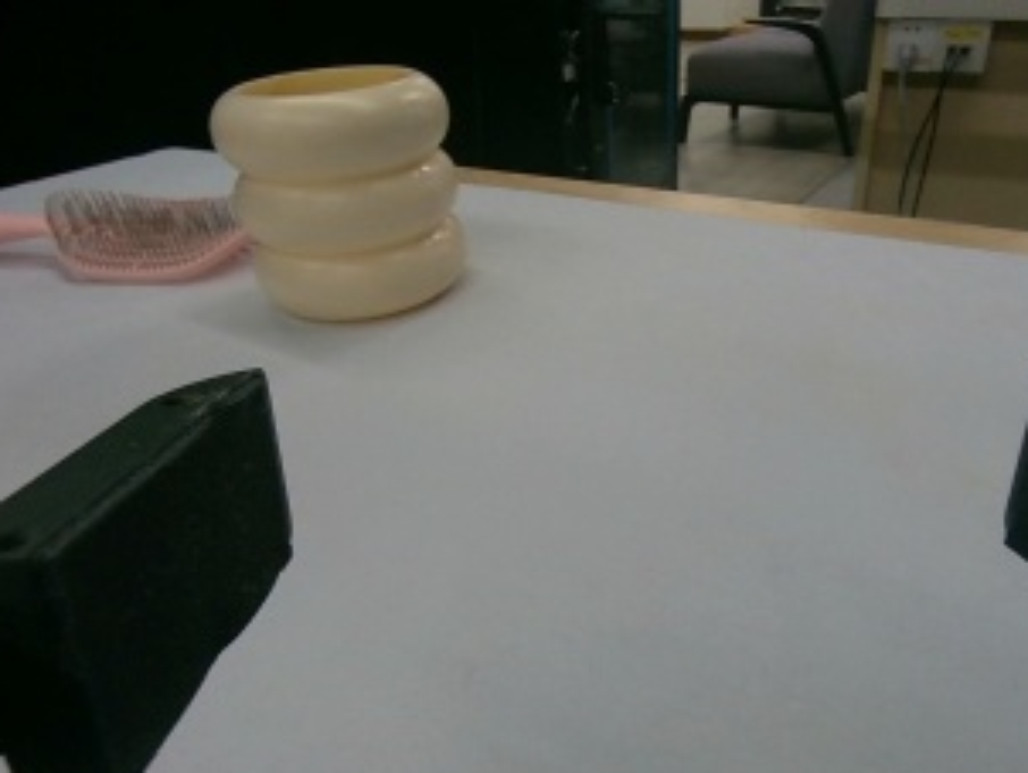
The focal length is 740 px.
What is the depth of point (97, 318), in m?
0.368
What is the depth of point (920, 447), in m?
0.239
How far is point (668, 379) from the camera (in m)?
0.288
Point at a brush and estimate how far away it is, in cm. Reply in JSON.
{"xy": [97, 233], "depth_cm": 42.3}
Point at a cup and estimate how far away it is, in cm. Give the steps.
Pixel: (338, 188)
Endpoints: (232, 209), (458, 178)
Size in the image = sqrt((458 - 232)**2 + (209 - 178)**2) = 228 px
Real size ~ 10.1 cm
Depth = focal length * real size / size in the image = 740 * 10.1 / 228 = 32.8 cm
